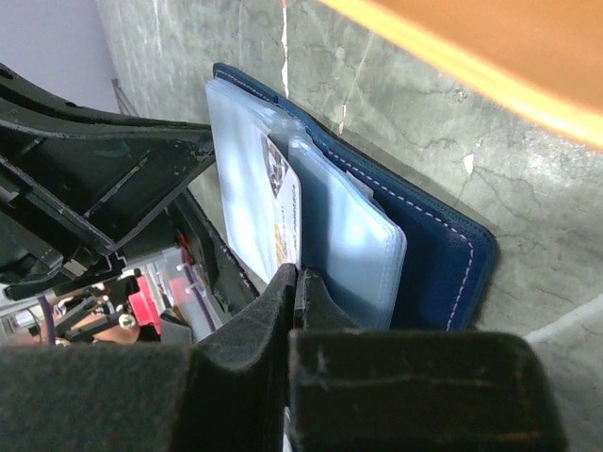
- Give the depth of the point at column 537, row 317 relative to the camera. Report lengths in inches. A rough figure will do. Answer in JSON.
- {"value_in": 3}
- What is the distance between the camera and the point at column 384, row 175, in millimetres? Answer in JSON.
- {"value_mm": 113}
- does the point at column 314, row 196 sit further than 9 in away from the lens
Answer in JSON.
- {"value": false}
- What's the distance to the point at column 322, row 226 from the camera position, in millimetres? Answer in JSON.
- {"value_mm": 135}
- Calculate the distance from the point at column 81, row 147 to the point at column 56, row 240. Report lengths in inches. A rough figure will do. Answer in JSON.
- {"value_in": 2}
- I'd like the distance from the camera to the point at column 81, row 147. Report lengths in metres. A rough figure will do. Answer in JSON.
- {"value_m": 0.20}
